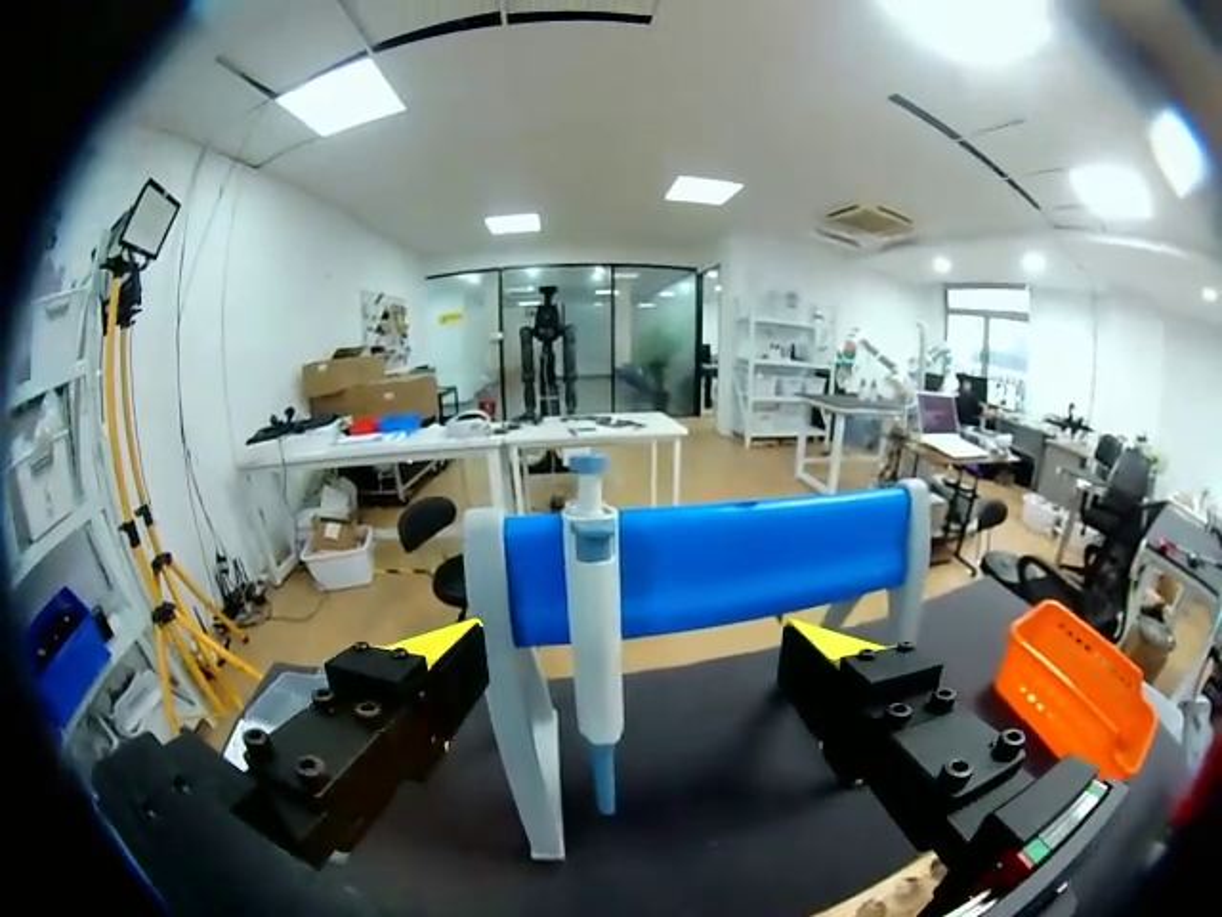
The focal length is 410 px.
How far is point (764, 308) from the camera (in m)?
4.180
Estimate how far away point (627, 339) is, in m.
5.556
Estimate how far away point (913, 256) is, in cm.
341.6
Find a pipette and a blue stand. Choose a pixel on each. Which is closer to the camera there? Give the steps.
Pipette: at (594, 648), depth ≈ 17.3 cm
Blue stand: at (709, 554), depth ≈ 21.1 cm
Comparison: 17.3 < 21.1
Closer to the camera: pipette
